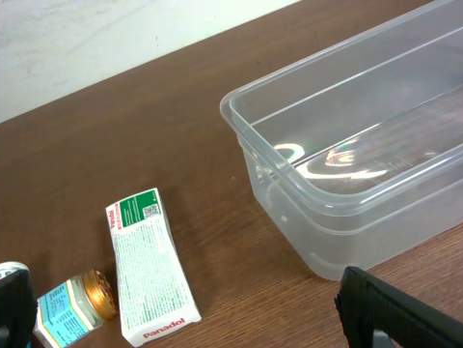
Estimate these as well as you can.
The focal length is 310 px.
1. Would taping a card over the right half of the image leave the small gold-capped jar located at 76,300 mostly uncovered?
yes
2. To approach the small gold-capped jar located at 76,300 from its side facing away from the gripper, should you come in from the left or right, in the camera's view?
left
